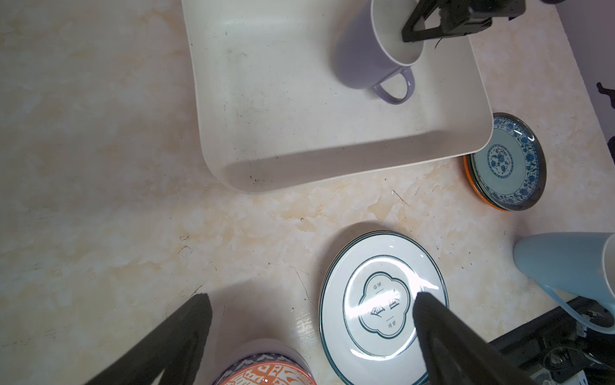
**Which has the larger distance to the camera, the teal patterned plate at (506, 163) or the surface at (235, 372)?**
The teal patterned plate at (506, 163)

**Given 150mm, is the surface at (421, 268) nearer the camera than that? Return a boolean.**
False

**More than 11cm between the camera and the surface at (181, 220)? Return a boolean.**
True

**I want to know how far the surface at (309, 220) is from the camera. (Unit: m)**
0.295m

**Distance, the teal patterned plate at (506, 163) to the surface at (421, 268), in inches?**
9.2in

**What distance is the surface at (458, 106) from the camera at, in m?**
0.327m

